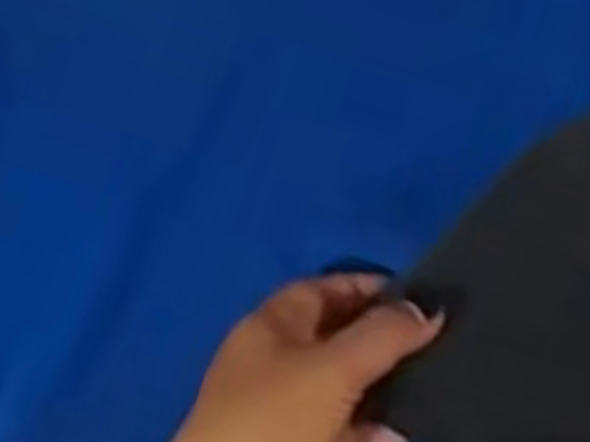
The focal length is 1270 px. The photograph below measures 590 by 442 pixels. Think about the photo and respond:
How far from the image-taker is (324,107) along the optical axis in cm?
58.3

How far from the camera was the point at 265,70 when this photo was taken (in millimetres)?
589

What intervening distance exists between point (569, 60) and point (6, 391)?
285mm

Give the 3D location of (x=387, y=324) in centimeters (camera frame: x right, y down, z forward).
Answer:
(3.4, 3.8, 47.1)

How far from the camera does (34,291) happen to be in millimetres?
558

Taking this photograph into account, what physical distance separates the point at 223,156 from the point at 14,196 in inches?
3.69

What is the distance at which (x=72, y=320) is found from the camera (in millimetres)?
554

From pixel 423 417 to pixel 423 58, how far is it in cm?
16.9

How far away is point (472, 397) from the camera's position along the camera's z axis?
1.684 ft

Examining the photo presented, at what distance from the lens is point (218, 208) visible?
573 millimetres

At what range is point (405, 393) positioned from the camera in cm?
51.8

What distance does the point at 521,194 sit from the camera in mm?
507

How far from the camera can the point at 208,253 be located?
0.566 m

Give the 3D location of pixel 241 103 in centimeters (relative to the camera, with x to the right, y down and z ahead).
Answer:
(-2.4, -5.4, 58.5)

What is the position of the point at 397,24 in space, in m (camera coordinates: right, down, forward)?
(0.048, -0.092, 0.591)

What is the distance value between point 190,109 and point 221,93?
0.053 ft
